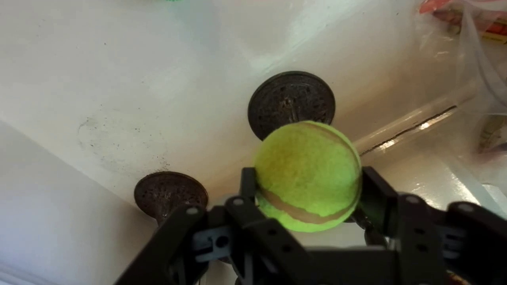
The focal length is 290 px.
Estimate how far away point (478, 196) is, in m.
0.41
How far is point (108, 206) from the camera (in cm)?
35.5
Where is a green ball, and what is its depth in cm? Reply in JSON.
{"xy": [306, 170], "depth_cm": 13.8}
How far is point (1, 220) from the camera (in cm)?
25.3
